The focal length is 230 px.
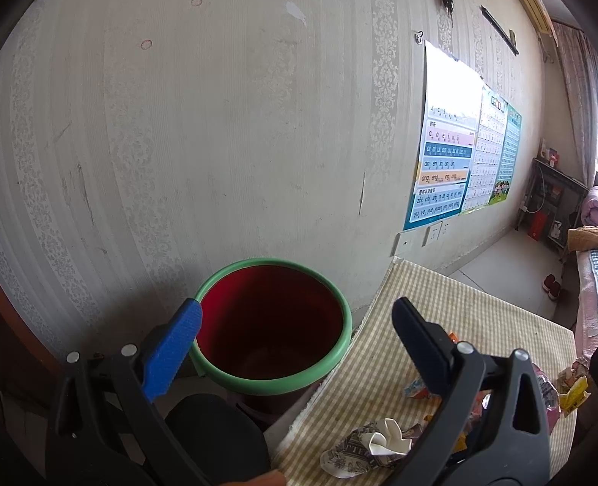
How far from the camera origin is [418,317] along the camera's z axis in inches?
3.46

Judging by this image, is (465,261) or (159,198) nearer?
(159,198)

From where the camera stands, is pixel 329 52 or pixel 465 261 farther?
pixel 465 261

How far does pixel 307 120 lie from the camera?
39.8 centimetres

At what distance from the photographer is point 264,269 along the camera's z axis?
424 mm

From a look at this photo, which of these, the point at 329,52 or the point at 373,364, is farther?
the point at 329,52

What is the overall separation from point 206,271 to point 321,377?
34.4 cm

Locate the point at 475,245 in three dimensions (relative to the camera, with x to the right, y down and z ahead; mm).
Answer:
(1075, 26, 1128)

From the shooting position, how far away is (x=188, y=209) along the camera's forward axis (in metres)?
0.40

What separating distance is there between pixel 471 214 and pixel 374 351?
0.98 metres

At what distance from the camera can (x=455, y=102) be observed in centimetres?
51.5

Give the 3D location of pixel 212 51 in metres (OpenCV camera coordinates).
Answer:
(-0.139, -0.306, 0.263)

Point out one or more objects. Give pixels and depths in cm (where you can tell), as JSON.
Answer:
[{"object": "wall", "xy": [223, 147], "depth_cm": 36.6}, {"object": "dark round seat", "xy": [216, 432]}, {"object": "crumpled carton", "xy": [369, 444]}]

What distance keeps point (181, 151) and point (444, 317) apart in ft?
1.75

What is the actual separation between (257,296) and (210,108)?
35.8cm

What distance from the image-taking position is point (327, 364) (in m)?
0.25

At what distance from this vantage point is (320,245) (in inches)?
22.76

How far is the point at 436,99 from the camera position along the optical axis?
48.3cm
